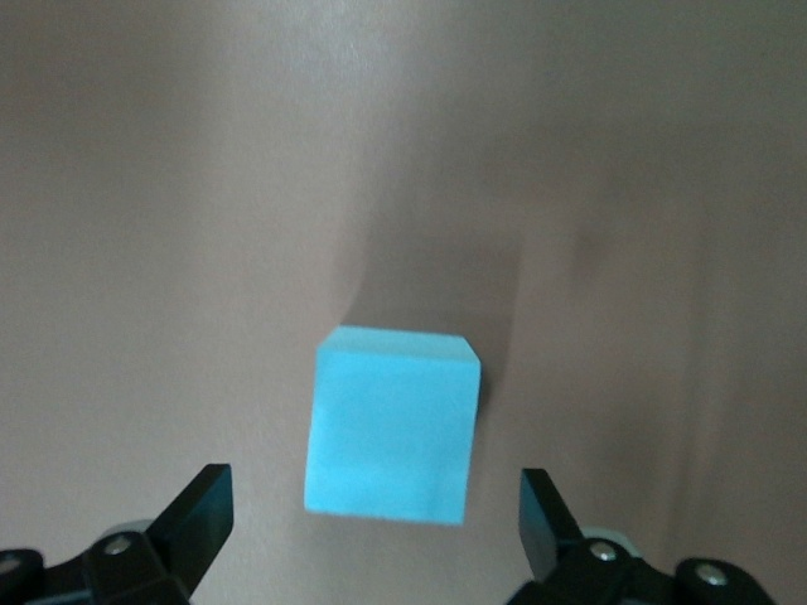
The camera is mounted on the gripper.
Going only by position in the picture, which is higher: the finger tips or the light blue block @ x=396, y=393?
the light blue block @ x=396, y=393
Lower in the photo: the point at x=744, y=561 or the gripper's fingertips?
the point at x=744, y=561
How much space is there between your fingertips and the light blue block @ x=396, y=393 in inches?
1.3 inches
